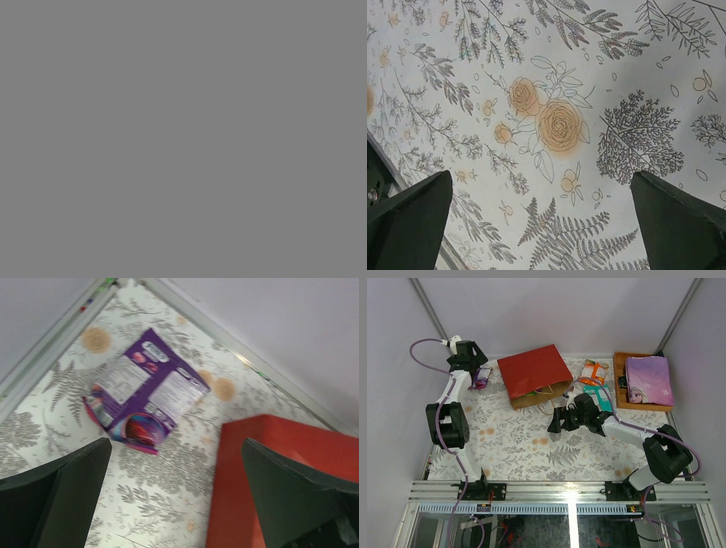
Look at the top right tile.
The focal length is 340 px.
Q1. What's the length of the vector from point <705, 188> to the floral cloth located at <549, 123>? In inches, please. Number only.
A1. 4.5

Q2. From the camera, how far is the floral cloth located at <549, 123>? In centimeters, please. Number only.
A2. 25.5

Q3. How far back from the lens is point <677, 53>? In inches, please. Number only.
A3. 7.7

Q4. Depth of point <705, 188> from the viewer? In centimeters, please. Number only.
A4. 19.4

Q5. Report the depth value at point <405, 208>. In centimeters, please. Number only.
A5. 9.9

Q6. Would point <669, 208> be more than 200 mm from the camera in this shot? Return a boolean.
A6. False

